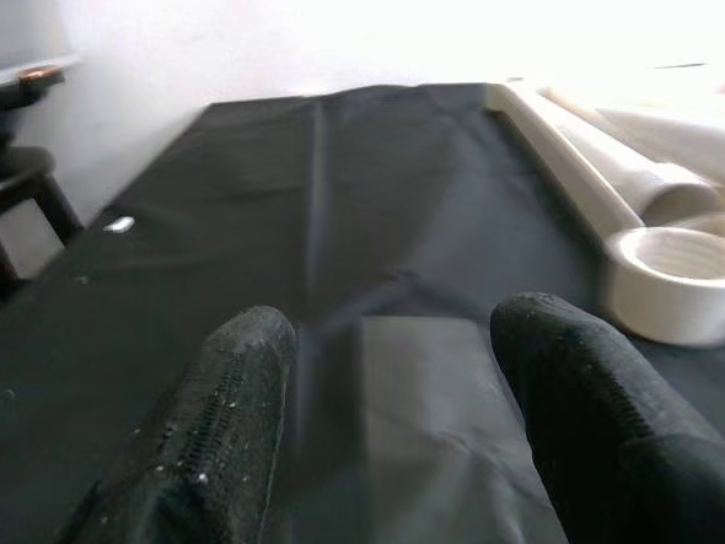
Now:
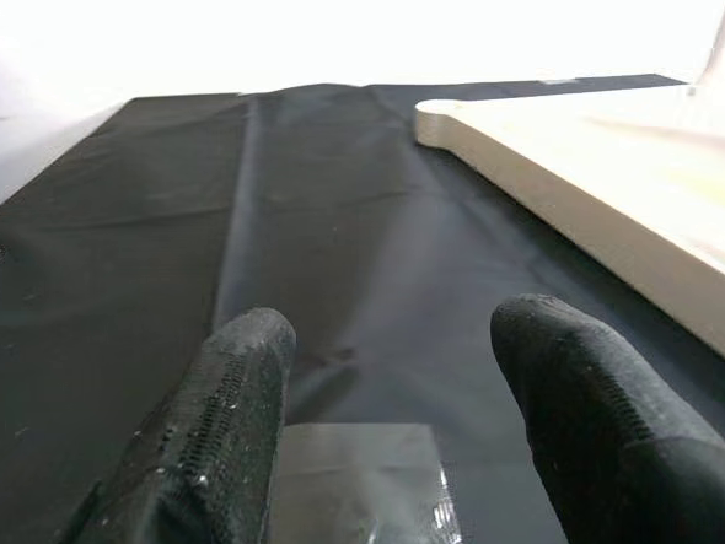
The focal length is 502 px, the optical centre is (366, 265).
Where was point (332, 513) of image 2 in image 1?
[405, 368]
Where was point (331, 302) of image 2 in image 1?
[396, 246]
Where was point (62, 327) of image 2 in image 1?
[191, 265]
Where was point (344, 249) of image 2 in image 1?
[404, 211]
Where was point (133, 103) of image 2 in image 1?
[213, 108]
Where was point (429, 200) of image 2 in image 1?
[475, 174]
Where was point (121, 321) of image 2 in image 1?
[234, 261]
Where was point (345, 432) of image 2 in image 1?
[412, 324]
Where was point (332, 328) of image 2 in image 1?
[398, 262]
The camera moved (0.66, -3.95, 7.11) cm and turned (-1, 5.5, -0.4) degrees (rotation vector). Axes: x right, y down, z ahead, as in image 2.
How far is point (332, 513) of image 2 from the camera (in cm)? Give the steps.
Same point in image 1: (405, 368)
Lens distortion: small
With the camera's turn undone = (405, 368) rotated by (1, -5.5, 0.4) degrees = (356, 359)
Disparity in y = 359 − 513 = -154 px
Pixels from centre = 359 − 265 = 94 px
Depth = (focal length × move down − pixels from centre × move ahead) ÷ disparity = (502 × (-3.95) − 94 × 7.11) ÷ (-154) = (-1982.9 − 668.34) ÷ (-154) = -2651.24 ÷ (-154) = 17.2 cm
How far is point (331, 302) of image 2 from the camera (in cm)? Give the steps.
Same point in image 1: (396, 246)
Lens distortion: small
With the camera's turn undone = (396, 246) rotated by (1, -5.5, 0.4) degrees = (348, 237)
Disparity in y = 237 − 302 = -65 px
Pixels from centre = 237 − 265 = -28 px
Depth = (focal length × move down − pixels from centre × move ahead) ÷ disparity = (502 × (-3.95) − (-28) × 7.11) ÷ (-65) = (-1982.9 − (-199.08)) ÷ (-65) = -1783.82 ÷ (-65) = 27.4 cm
